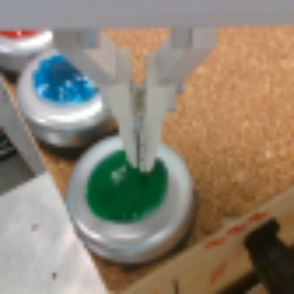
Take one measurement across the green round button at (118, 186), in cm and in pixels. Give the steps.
Physical span ≈ 3.9 cm
Edge pixels: (89, 178), (163, 199)
Span in the image = sqrt((163 - 89)^2 + (199 - 178)^2) = 77 px
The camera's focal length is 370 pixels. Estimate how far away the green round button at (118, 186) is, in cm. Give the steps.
Distance from the camera = focal length * physical span / span in the image = 370 * 3.9 / 77 = 18.7 cm
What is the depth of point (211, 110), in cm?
25.5
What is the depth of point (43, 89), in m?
0.222
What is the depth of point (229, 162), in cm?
23.3
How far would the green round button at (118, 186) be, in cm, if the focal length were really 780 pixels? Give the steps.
Distance from the camera = focal length * physical span / span in the image = 780 * 3.9 / 77 = 39.5 cm
